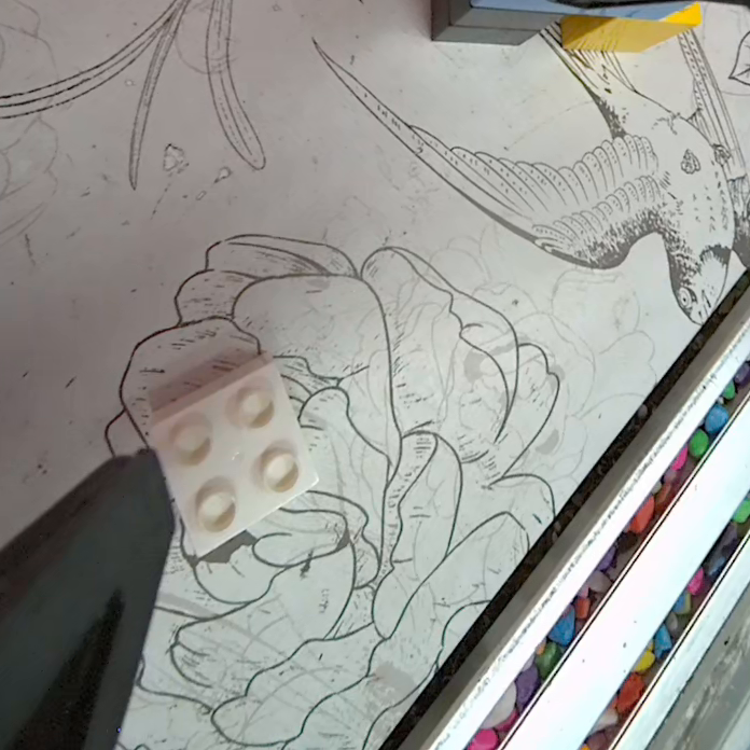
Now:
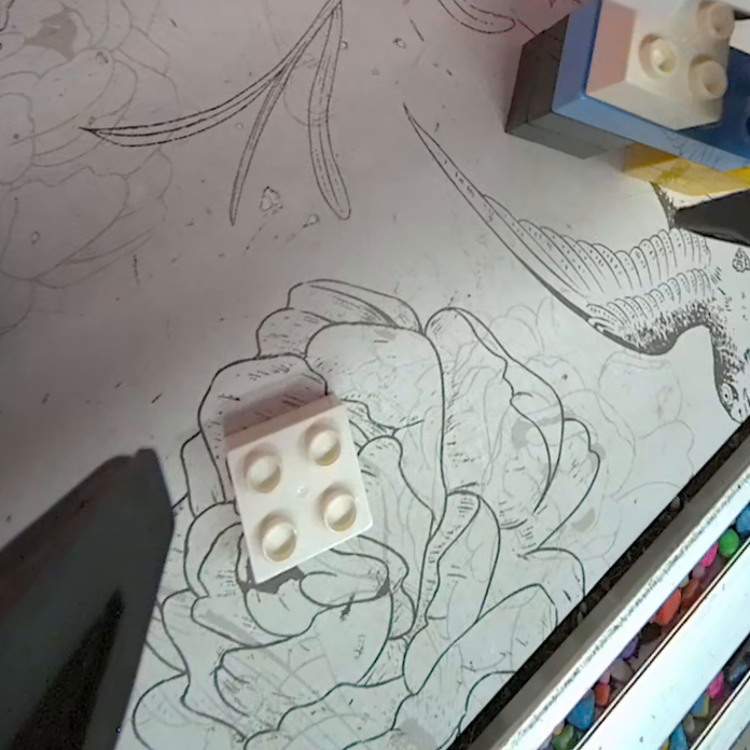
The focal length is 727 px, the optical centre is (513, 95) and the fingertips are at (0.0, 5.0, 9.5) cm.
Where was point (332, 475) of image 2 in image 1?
[268, 436]
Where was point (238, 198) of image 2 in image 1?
[137, 160]
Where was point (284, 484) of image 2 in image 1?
[216, 452]
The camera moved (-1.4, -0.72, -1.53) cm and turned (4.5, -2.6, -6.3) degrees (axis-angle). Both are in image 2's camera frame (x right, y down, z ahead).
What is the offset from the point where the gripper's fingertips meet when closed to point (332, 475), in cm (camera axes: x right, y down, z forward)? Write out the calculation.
In image 1: (268, 436)
Lens distortion: small
Without the rotation = (268, 436) rotated by (-4.5, 2.6, 6.3) degrees = (256, 474)
Parallax in x = 256 - 332 = -76 px
Pixels from centre = 256 - 513 = -257 px
Depth = (focal length * move right - pixels from centre * move ahead) / parallax = (727 * (-1.4) - (-257) * (-1.53)) / (-76) = (-1017.8 - 393.21) / (-76) = -1411.01 / (-76) = 18.6 cm
Right of the camera ~ -4.6 cm
Down from the camera ~ 9.1 cm
From the fingertips = (right, down, depth) - fingertips = (-4.6, 9.1, 18.6) - (0.0, 5.0, 9.5) = (-4.6, 4.1, 9.1) cm
Between the fingers? no
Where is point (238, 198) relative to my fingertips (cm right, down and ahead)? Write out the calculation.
In image 1: (137, 160)
Lens distortion: small
Without the rotation = (137, 160) rotated by (-4.5, 2.6, 6.3) degrees = (167, 176)
Parallax in x = 167 - 238 = -71 px
Pixels from centre = 167 - 513 = -346 px
Depth = (focal length * move right - pixels from centre * move ahead) / parallax = (727 * (-1.4) - (-346) * (-1.53)) / (-71) = (-1017.8 - 529.38) / (-71) = -1547.18 / (-71) = 21.8 cm
Right of the camera ~ -8.2 cm
Down from the camera ~ 2.9 cm
From the fingertips = (right, down, depth) - fingertips = (-8.2, 2.9, 21.8) - (0.0, 5.0, 9.5) = (-8.2, -2.1, 12.3) cm
Between the fingers? no
